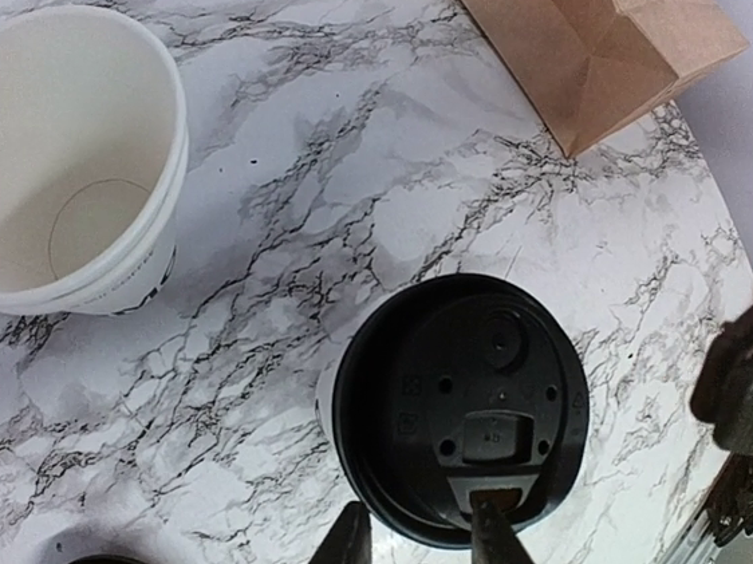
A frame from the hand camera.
gripper axis vs the black lid near (460, 387): inside 30 mm?
Options: No | Yes
Answer: Yes
Fingertips to the white cup near (85, 134): how far?
Options: 172 mm | 378 mm
Answer: 172 mm
What move in the plane normal to the approach direction makes the tool tip face the brown paper bag near (603, 34) head-on?
Options: right: 125 mm and down: 133 mm | left: 125 mm and down: 133 mm | left: 125 mm and up: 133 mm | right: 125 mm and up: 133 mm
Answer: right: 125 mm and up: 133 mm
Moving forward 510 mm along where it's aimed, does the hand stay short of the brown paper bag near (603, 34)?
Options: No | Yes
Answer: No
